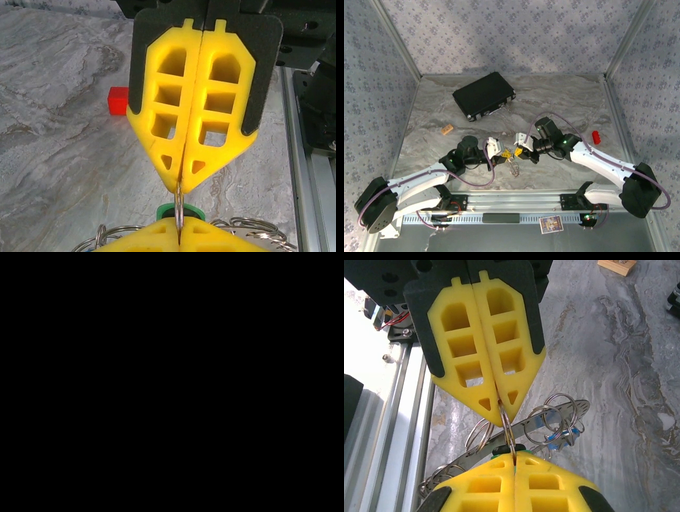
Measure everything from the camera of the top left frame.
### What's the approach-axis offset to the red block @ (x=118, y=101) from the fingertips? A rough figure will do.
Approximately 0.27m.

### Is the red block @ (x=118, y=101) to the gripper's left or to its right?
Left.

